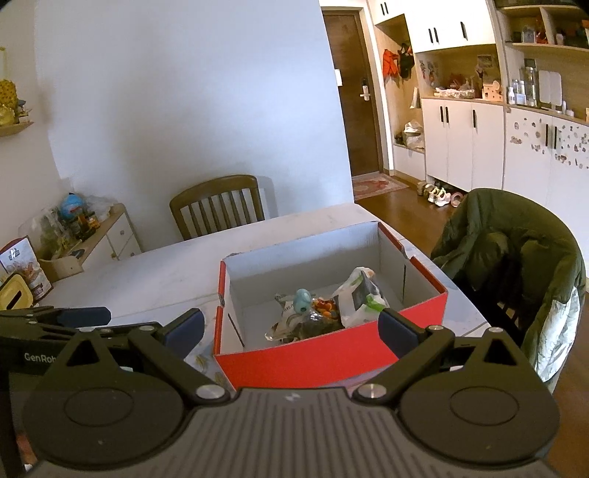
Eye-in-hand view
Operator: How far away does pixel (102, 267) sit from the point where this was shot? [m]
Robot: 0.74m
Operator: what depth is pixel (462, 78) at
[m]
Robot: 1.81m
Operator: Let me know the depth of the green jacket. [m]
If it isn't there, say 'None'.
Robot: 0.57m
